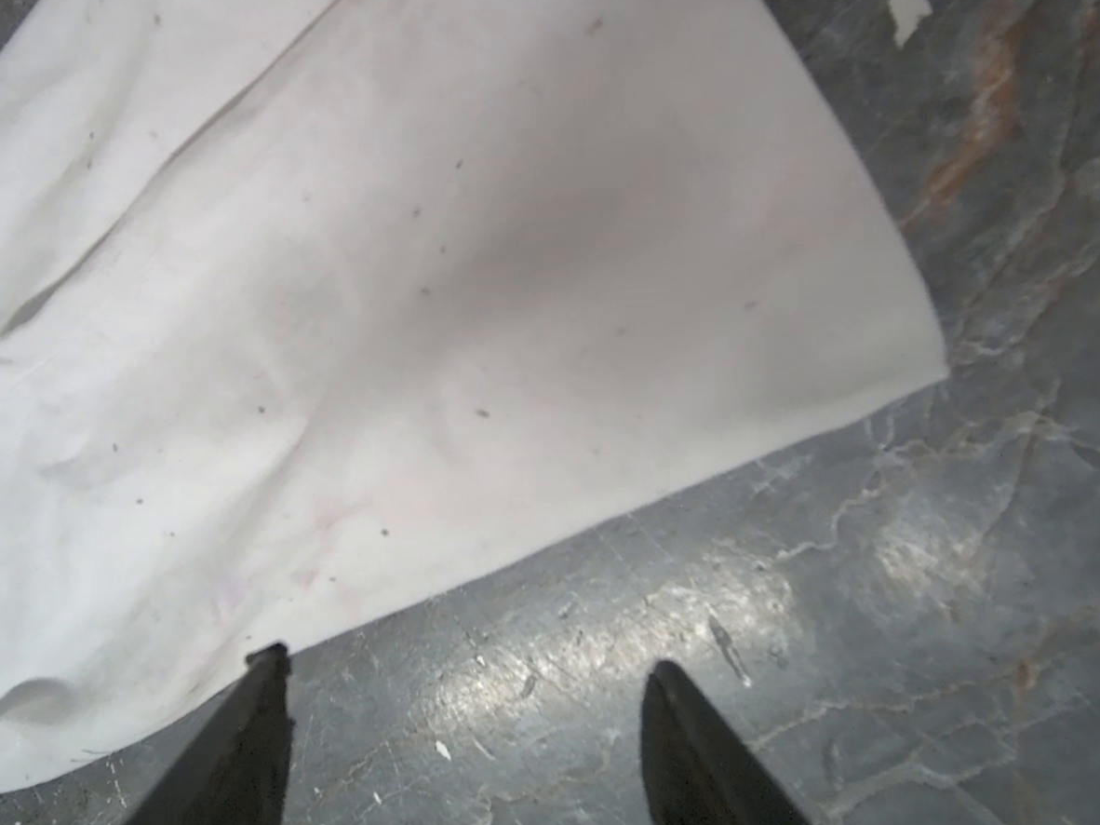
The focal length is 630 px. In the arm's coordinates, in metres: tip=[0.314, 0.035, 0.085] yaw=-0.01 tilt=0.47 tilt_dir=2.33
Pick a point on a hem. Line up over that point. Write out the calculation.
Hem: pixel (579, 507)
Where the gripper would land: (580, 501)
Gap right in the image ≈ 0.000 m
Gap up in the image ≈ -0.001 m
Image right, in the arm's axes = (cos(yaw), sin(yaw)) = (cos(-0.01), sin(-0.01)) = (1.000, -0.010)
Image up, in the arm's axes = (-sin(yaw), cos(yaw)) = (0.010, 1.000)
Move = gap right · image right + gap up · image up = 0.000 · (1.000, -0.010) + (-0.001) · (0.010, 1.000) = (0.000, -0.001) m
Target = tip + move = (0.314, 0.035) + (0.000, -0.001) = (0.314, 0.034) m
Distance to move = √(0.000² + (-0.001)²) = 0.001 m
Lined up to begin with (within 0.02 m)? 0.001 < 0.02, so yes
